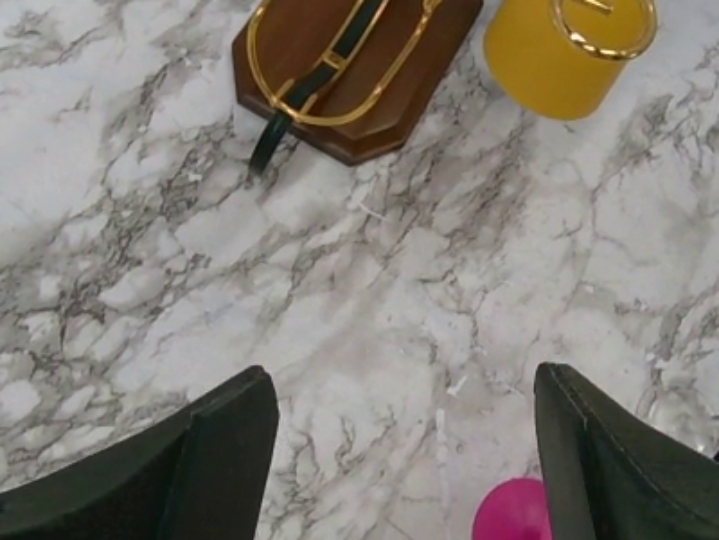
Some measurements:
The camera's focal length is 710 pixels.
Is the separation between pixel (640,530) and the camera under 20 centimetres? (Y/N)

Y

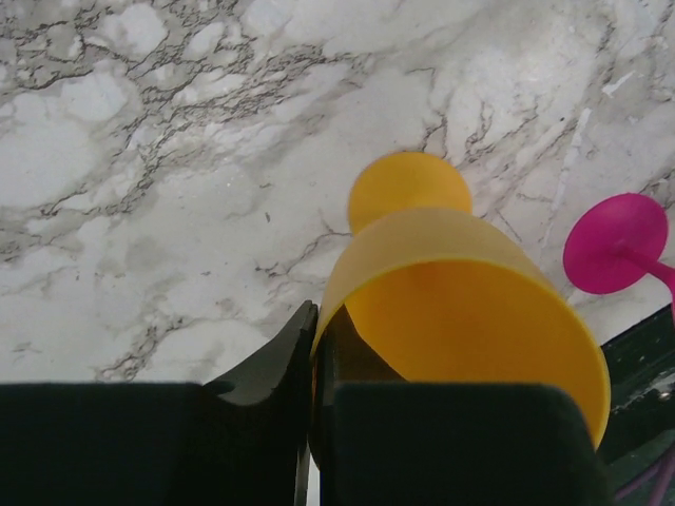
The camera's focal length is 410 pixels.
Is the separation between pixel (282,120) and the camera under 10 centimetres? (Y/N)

N

